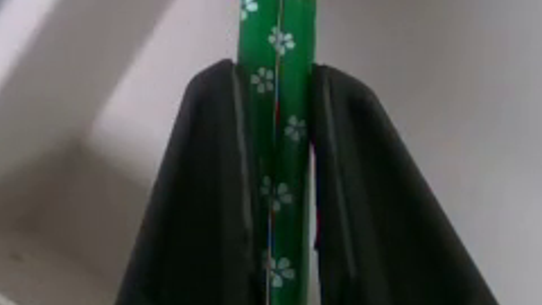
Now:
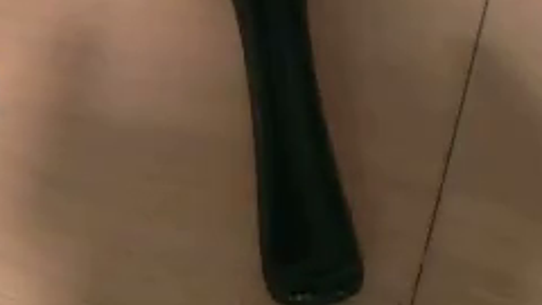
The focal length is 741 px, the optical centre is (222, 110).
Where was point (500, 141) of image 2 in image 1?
out of view
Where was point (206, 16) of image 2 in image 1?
out of view
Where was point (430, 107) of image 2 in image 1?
out of view
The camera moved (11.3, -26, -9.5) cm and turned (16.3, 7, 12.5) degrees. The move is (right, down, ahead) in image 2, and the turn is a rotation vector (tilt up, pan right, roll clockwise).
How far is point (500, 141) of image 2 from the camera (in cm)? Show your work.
In image 1: out of view, so can't triangulate
Depth: about 19.4 cm
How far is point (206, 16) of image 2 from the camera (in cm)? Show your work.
In image 1: out of view, so can't triangulate
Depth: about 21.1 cm
